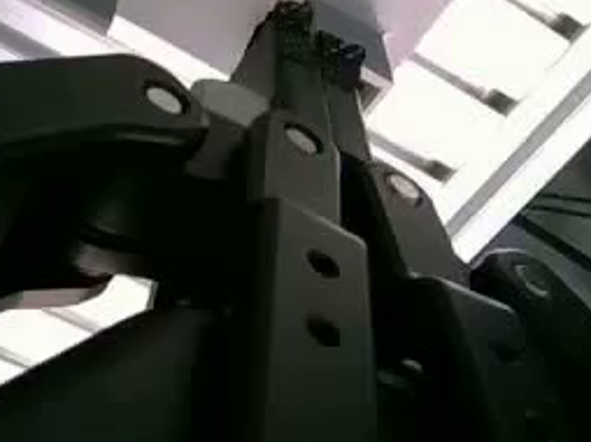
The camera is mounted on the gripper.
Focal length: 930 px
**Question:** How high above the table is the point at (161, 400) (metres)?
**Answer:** 0.267m

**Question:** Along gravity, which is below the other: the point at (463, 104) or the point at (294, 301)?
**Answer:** The point at (463, 104)

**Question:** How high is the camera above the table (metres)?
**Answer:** 0.318m

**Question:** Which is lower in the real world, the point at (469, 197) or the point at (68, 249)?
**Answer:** The point at (469, 197)

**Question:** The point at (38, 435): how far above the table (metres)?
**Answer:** 0.274m

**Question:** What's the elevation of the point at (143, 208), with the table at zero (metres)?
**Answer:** 0.230m

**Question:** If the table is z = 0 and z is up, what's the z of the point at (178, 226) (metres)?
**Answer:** 0.231m

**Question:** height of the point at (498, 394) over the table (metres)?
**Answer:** 0.260m

